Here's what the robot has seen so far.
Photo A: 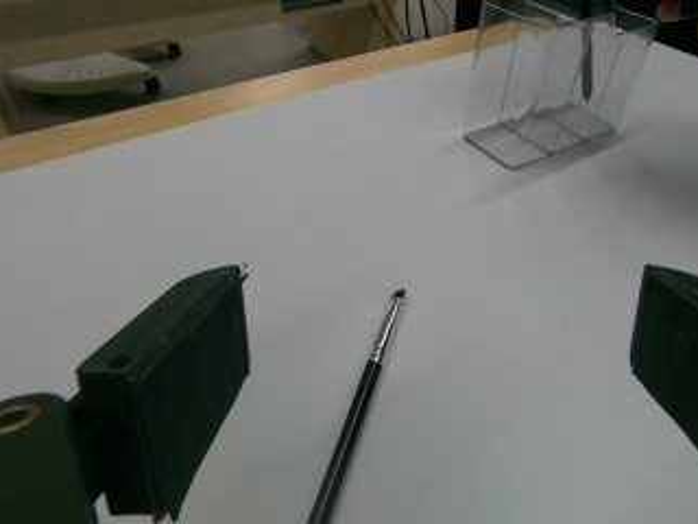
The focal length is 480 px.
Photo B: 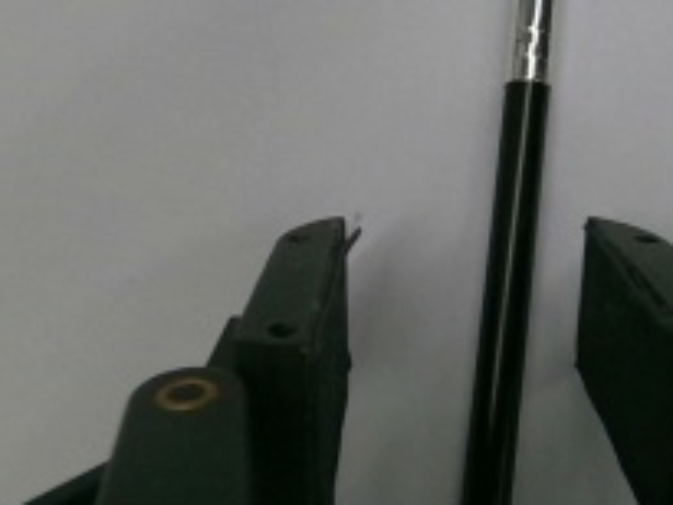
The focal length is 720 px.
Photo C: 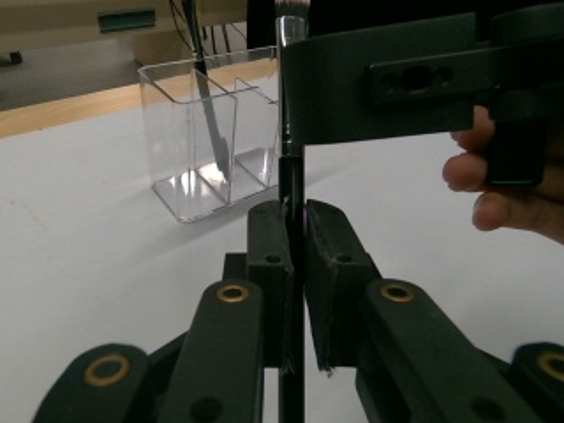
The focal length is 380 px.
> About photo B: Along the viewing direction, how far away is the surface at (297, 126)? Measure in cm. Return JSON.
{"result_cm": 12.5}
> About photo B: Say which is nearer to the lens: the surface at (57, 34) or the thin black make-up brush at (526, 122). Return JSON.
{"result": "thin black make-up brush at (526, 122)"}
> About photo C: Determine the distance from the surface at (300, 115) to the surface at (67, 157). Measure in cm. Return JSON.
{"result_cm": 31.8}
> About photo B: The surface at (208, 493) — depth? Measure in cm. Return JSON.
{"result_cm": 5.6}
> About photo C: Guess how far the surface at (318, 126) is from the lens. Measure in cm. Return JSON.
{"result_cm": 8.9}
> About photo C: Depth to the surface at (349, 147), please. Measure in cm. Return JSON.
{"result_cm": 41.1}
